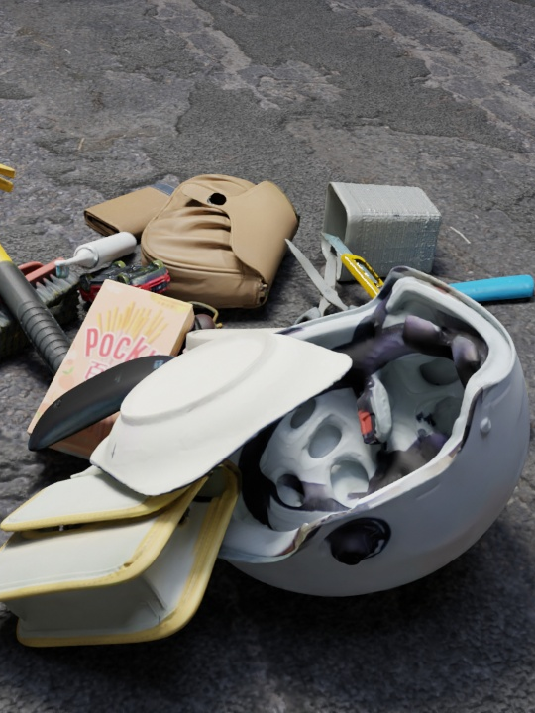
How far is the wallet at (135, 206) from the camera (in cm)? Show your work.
Opposite edges: (84, 220), (175, 186)
Actual span across the view ≈ 11.7 cm
Apparent span = √((175 − 84)² + (220 − 186)²) = 97 px
Focal length ≈ 910 px
Distance = focal length × actual span ÷ apparent span = 910 × 11.7 ÷ 97 = 109.8 cm
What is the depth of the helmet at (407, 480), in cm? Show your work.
Opposite edges: (393, 269), (391, 589)
Actual span across the view ≈ 23.0 cm
Apparent span = √((393 − 391)² + (589 − 269)²) = 320 px
Distance = focal length × actual span ÷ apparent span = 910 × 23.0 ÷ 320 = 65.4 cm
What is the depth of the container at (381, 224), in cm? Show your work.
Opposite edges: (322, 229), (439, 229)
Actual span across the view ≈ 13.4 cm
Apparent span = 439 − 322 = 117 px
Distance = focal length × actual span ÷ apparent span = 910 × 13.4 ÷ 117 = 104.2 cm
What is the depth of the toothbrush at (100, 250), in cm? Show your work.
Opposite edges: (55, 269), (137, 241)
Actual span across the view ≈ 8.8 cm
Apparent span = √((137 − 55)² + (269 − 241)²) = 87 px
Distance = focal length × actual span ÷ apparent span = 910 × 8.8 ÷ 87 = 92.0 cm
